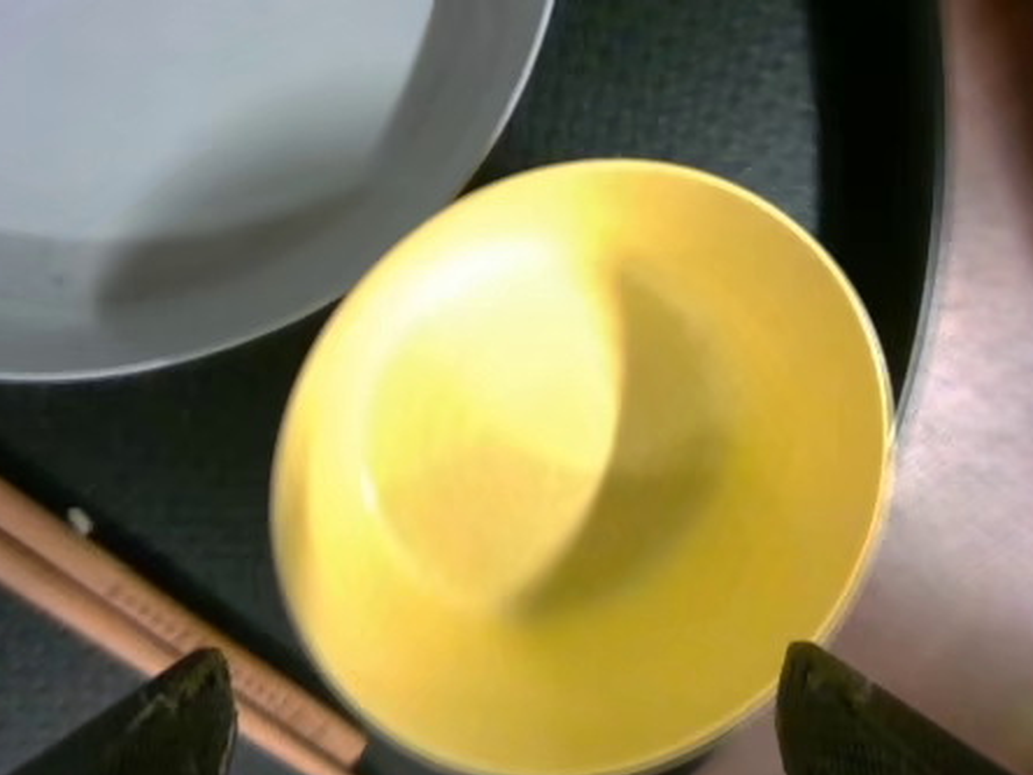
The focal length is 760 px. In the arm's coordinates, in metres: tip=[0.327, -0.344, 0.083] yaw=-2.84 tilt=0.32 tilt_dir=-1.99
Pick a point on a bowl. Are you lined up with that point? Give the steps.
Bowl: pixel (578, 466)
Spot straight below the gripper: (430, 490)
Error right in the image ≈ 0.037 m
Error up in the image ≈ 0.002 m
Image right, in the arm's axes = (cos(yaw), sin(yaw)) = (cos(-2.84), sin(-2.84)) = (-0.955, -0.297)
Image up, in the arm's axes = (-sin(yaw), cos(yaw)) = (0.297, -0.955)
Move = error right × image right + error up × image up = 0.037 × (-0.955, -0.297) + 0.002 × (0.297, -0.955) = (-0.035, -0.013) m
New position = tip + move = (0.327, -0.344) + (-0.035, -0.013) = (0.292, -0.357) m
Length of the move = √((-0.035)² + (-0.013)²) = 0.037 m
Lined up (within 0.02 m)? 0.037 ≥ 0.02, so no
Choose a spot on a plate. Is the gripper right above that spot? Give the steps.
Plate: pixel (115, 161)
Spot straight below the gripper: (430, 490)
Error right in the image ≈ -0.061 m
Error up in the image ≈ 0.070 m
Image right, in the arm's axes = (cos(yaw), sin(yaw)) = (cos(-2.84), sin(-2.84)) = (-0.955, -0.297)
Image up, in the arm's axes = (-sin(yaw), cos(yaw)) = (0.297, -0.955)
Move = error right × image right + error up × image up = -0.061 × (-0.955, -0.297) + 0.070 × (0.297, -0.955) = (0.079, -0.049) m
New position = tip + move = (0.327, -0.344) + (0.079, -0.049) = (0.406, -0.393) m
Length of the move = √(0.079² + (-0.049)²) = 0.093 m
Lined up (within 0.02 m)? 0.093 ≥ 0.02, so no
